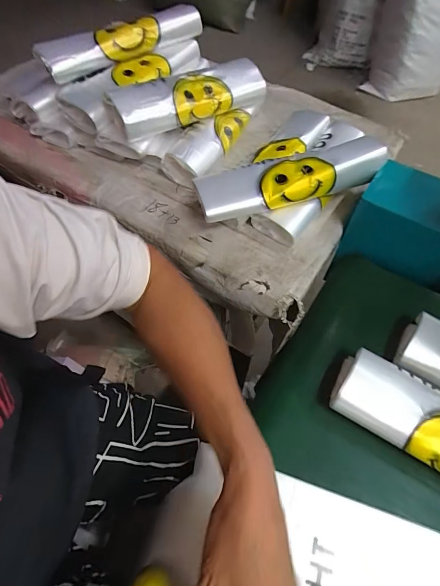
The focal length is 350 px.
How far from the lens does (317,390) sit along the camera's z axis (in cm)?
46.2

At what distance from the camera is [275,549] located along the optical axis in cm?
21.0

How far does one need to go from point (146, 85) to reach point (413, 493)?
693mm

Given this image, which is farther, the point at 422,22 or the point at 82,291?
the point at 422,22

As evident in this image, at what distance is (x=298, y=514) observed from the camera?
14.93 inches

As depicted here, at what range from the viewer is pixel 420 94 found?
180.7cm

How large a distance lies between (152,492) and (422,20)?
6.612ft

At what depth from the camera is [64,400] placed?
0.471 meters

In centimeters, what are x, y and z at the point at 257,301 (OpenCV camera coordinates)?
(5.7, 1.3, 53.6)

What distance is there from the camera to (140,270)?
320 mm

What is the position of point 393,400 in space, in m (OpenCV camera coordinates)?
(0.204, 0.127, 0.415)

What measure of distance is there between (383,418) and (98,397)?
0.384 m

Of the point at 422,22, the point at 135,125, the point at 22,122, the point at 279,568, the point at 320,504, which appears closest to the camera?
the point at 279,568

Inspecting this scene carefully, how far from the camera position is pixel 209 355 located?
291mm

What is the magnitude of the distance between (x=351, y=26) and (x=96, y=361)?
2.196m

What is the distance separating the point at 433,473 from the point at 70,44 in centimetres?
83.8

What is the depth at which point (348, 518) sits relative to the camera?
0.382 meters

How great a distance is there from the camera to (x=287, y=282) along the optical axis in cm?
52.9

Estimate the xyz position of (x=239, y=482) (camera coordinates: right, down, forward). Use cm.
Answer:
(1.3, 12.5, 23.2)

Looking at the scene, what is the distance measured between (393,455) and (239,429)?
262 millimetres

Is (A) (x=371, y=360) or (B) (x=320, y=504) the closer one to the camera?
(B) (x=320, y=504)

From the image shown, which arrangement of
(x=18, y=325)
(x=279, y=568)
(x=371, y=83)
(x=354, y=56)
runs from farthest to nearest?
(x=354, y=56) > (x=371, y=83) > (x=18, y=325) > (x=279, y=568)

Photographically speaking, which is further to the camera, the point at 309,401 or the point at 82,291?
the point at 309,401
